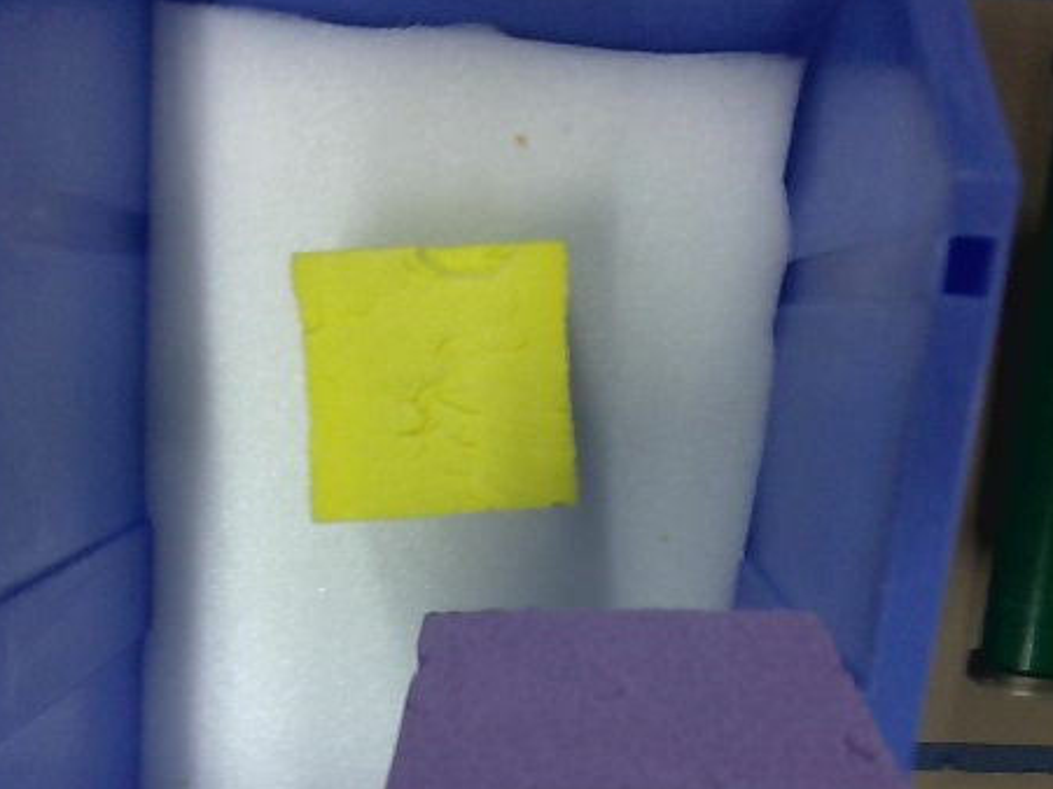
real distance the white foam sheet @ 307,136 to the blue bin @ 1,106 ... 9.0 cm
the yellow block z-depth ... 24.3 cm
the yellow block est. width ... 5.8 cm
